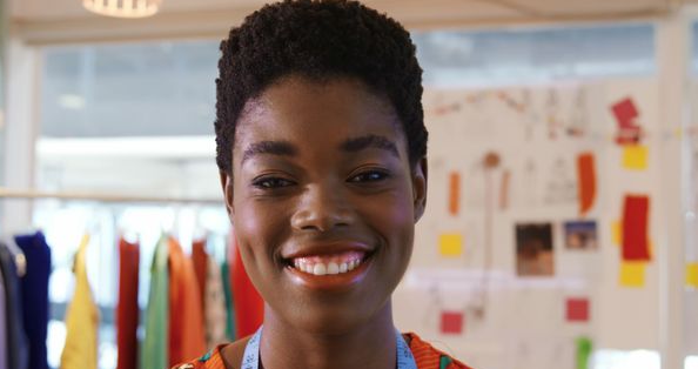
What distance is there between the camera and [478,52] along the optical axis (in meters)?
3.37

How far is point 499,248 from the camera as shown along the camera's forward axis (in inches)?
127

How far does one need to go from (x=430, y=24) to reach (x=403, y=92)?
2.35m

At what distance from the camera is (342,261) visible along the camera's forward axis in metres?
0.95

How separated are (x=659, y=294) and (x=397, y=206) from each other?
236 centimetres

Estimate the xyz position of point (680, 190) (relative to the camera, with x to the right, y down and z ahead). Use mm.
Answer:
(1164, 23, 3064)

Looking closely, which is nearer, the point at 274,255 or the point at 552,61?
the point at 274,255

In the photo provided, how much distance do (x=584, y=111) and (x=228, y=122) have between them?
2.35m

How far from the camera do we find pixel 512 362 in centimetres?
317

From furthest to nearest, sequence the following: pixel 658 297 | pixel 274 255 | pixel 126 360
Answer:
pixel 658 297
pixel 126 360
pixel 274 255

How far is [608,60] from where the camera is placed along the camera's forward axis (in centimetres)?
322

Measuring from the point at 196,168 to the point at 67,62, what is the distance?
0.83 m

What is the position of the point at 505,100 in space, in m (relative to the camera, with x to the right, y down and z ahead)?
(0.58, -0.31, 3.25)

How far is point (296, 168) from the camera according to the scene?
961 mm

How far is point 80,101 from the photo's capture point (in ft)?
12.7

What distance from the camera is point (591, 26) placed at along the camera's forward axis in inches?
127

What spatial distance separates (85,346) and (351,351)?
1769mm

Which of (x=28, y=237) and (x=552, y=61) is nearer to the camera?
(x=28, y=237)

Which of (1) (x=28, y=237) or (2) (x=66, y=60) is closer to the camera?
(1) (x=28, y=237)

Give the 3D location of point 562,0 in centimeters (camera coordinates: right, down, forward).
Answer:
(77, -67, 318)

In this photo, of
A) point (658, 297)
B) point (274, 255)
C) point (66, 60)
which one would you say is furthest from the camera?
point (66, 60)

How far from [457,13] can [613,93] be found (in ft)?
2.11

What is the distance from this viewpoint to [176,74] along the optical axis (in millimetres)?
3730
